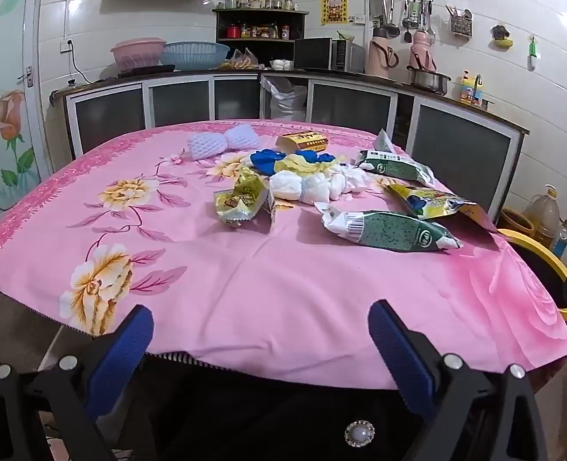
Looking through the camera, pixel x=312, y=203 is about 33.8 centimeters away.
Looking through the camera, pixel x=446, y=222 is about 30.4 centimeters away.
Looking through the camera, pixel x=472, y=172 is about 112.5 centimeters away.
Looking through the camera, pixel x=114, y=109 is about 113.4 centimeters away.
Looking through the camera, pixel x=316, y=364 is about 16.4 centimeters away.
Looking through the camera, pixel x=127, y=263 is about 21.6 centimeters away.
